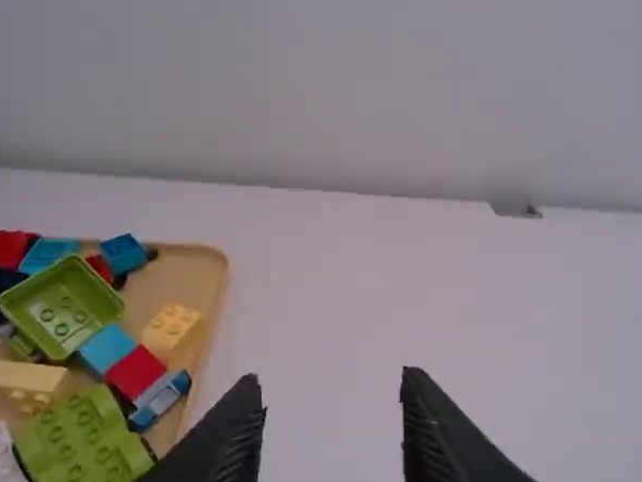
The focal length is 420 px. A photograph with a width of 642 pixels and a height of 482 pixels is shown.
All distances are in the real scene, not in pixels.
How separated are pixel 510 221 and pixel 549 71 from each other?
0.609 feet

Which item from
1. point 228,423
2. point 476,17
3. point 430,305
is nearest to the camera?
point 228,423

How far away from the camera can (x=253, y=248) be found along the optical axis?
18.40 inches

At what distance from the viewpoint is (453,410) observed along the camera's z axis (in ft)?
0.232

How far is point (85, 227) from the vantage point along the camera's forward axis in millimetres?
478

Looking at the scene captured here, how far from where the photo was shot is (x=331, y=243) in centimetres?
48.1

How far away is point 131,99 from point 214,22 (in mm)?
148

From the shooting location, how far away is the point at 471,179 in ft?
1.924

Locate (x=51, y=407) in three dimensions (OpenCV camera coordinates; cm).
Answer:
(-17.7, 11.0, 27.9)

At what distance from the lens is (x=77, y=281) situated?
34.7 cm

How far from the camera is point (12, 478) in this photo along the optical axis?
257 millimetres

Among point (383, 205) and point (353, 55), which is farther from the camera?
point (383, 205)

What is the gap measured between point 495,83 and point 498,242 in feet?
0.637

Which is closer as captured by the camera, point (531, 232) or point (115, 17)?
point (115, 17)

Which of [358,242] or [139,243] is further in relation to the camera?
[358,242]

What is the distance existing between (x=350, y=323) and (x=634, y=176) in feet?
1.587

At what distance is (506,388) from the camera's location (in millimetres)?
341

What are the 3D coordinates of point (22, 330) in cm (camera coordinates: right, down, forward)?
(-21.7, 6.5, 30.9)

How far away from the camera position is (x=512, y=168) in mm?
573

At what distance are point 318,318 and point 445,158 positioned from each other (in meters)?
0.308

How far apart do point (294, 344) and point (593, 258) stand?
374 mm

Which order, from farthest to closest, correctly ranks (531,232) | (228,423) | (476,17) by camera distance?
(531,232), (476,17), (228,423)

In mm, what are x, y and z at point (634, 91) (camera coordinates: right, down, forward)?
(388, -185, 507)
